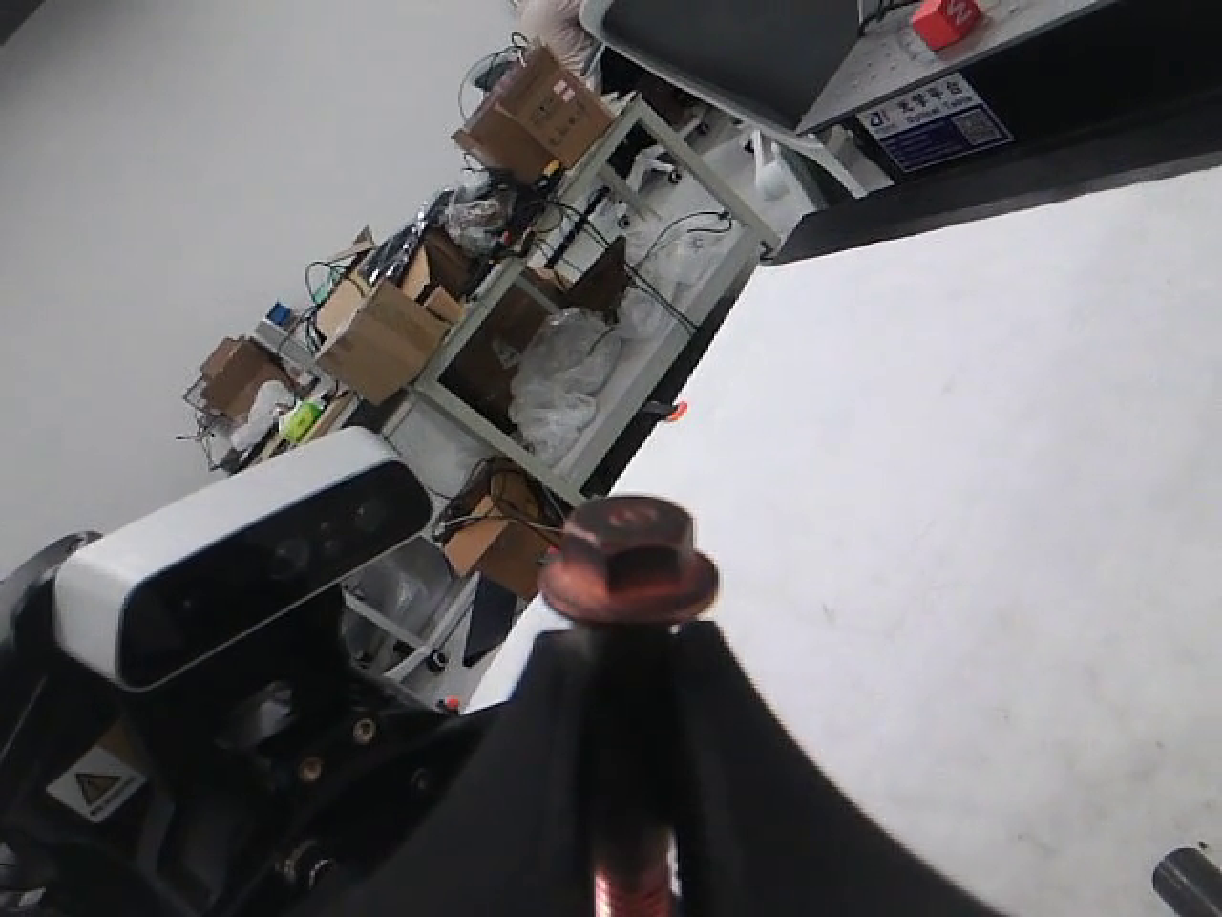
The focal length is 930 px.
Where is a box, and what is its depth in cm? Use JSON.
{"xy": [541, 115], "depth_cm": 226.2}
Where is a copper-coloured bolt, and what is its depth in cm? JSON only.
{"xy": [631, 564], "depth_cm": 9.5}
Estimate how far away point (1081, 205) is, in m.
0.538
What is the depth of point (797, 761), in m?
0.086
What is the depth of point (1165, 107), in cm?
54.5
